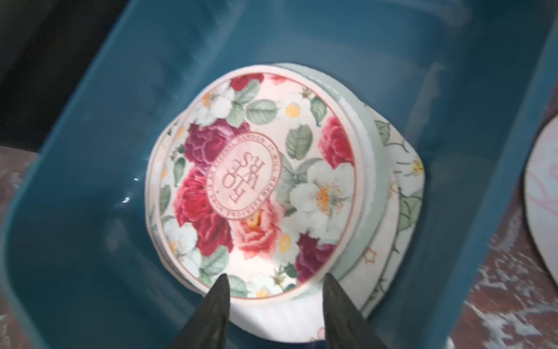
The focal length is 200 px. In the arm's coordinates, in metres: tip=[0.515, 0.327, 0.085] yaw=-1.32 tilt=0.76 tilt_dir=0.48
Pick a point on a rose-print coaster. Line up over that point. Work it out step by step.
Rose-print coaster: pixel (258, 199)
Going straight down, the gripper lands at: (288, 267)
Gap right in the image ≈ -0.023 m
Gap up in the image ≈ 0.045 m
Image right, in the arm's axes = (cos(yaw), sin(yaw)) = (cos(-1.32), sin(-1.32)) = (0.248, -0.969)
Image up, in the arm's axes = (-sin(yaw), cos(yaw)) = (0.969, 0.248)
Move = gap right × image right + gap up × image up = -0.023 × (0.248, -0.969) + 0.045 × (0.969, 0.248) = (0.038, 0.033) m
Goal = tip + move = (0.515, 0.327) + (0.038, 0.033) = (0.553, 0.360) m
Length of the move = √(0.038² + 0.033²) = 0.050 m
Lined up before the move (within 0.02 m)? 0.050 ≥ 0.02, so no
